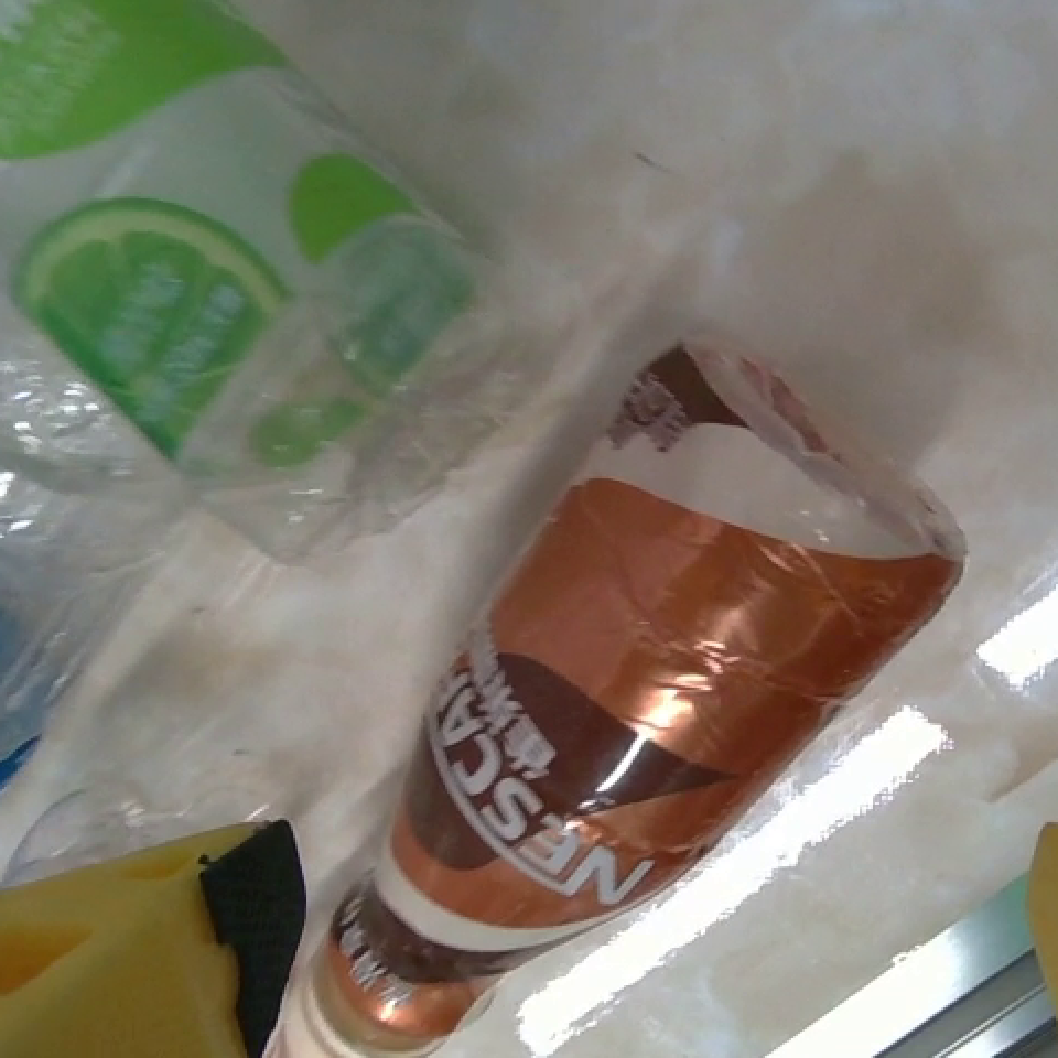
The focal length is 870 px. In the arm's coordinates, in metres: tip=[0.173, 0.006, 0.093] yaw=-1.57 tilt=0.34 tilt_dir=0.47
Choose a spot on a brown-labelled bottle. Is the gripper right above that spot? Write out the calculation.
Brown-labelled bottle: at (660, 750)
Where the gripper would land: (694, 768)
Offset right in the image ≈ -0.005 m
Offset up in the image ≈ 0.003 m
Image right, in the arm's axes = (cos(yaw), sin(yaw)) = (cos(-1.57), sin(-1.57)) = (0.001, -1.000)
Image up, in the arm's axes = (-sin(yaw), cos(yaw)) = (1.000, 0.001)
Move = offset right · image right + offset up · image up = -0.005 · (0.001, -1.000) + 0.003 · (1.000, 0.001) = (0.003, 0.005) m
New position = tip + move = (0.173, 0.006) + (0.003, 0.005) = (0.176, 0.011) m
Length of the move = √(0.003² + 0.005²) = 0.006 m
Lined up (within 0.02 m)? 0.006 < 0.02, so yes
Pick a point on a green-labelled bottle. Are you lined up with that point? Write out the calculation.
Green-labelled bottle: at (197, 287)
Where the gripper would land: (694, 768)
Offset right in the image ≈ -0.071 m
Offset up in the image ≈ 0.066 m
Image right, in the arm's axes = (cos(yaw), sin(yaw)) = (cos(-1.57), sin(-1.57)) = (0.001, -1.000)
Image up, in the arm's axes = (-sin(yaw), cos(yaw)) = (1.000, 0.001)
Move = offset right · image right + offset up · image up = -0.071 · (0.001, -1.000) + 0.066 · (1.000, 0.001) = (0.066, 0.071) m
New position = tip + move = (0.173, 0.006) + (0.066, 0.071) = (0.239, 0.077) m
Length of the move = √(0.066² + 0.071²) = 0.097 m
Lined up (within 0.02 m)? 0.097 ≥ 0.02, so no
